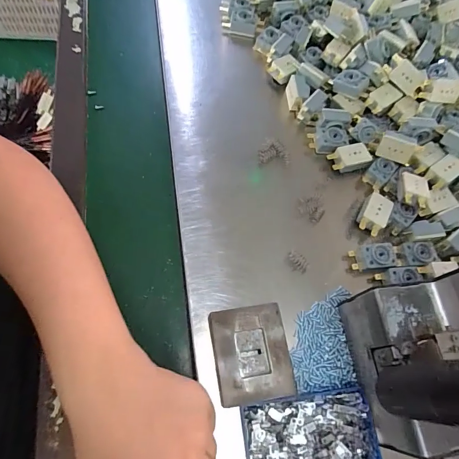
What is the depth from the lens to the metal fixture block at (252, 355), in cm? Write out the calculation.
Edge pixels: (241, 307), (257, 404)
Physical span across the view ≈ 8.9 cm
Apparent span = sqrt((257 - 241)^2 + (404 - 307)^2) = 98 px
Focal length ≈ 350 px
Depth = focal length * physical span / apparent span = 350 * 8.9 / 98 = 31.8 cm
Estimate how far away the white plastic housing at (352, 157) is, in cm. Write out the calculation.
Edge pixels: (331, 167), (372, 155)
Physical span across the view ≈ 5.0 cm
Apparent span = sqrt((372 - 331)^2 + (167 - 155)^2) = 43 px
Depth = focal length * physical span / apparent span = 350 * 5.0 / 43 = 40.7 cm
